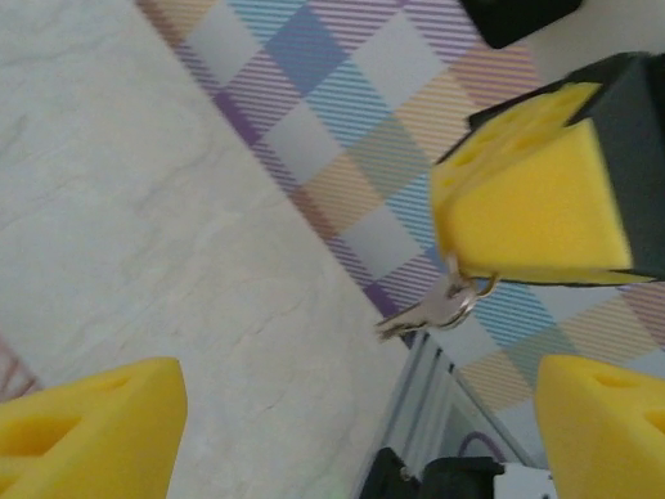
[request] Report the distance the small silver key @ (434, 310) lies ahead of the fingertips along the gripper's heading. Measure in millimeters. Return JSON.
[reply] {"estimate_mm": 21}
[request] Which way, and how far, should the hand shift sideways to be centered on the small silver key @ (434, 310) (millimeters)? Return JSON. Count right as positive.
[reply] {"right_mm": 17}
